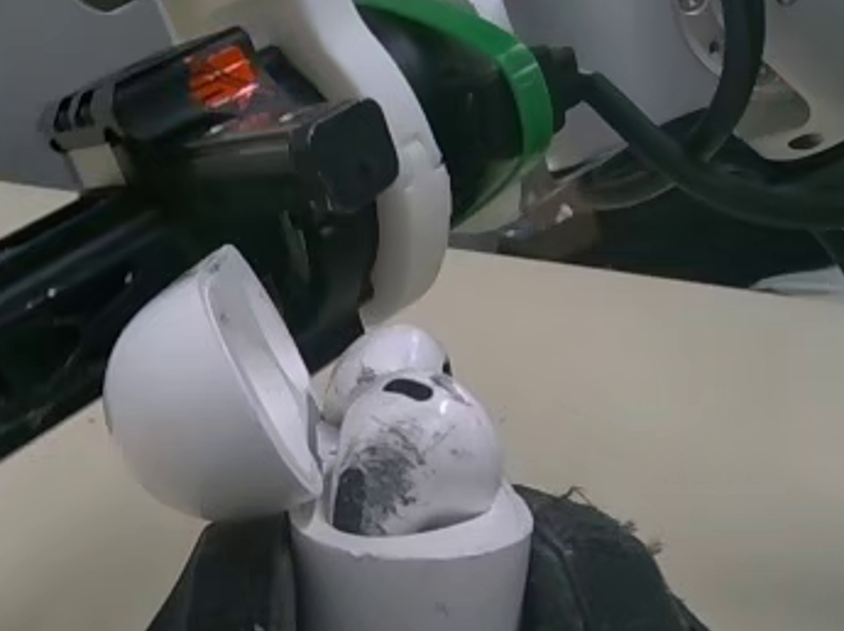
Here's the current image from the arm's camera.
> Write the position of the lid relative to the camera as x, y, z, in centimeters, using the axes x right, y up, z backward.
(-0.9, 0.3, -7.9)
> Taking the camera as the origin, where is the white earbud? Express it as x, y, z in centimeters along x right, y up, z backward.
(0.8, -0.1, -7.7)
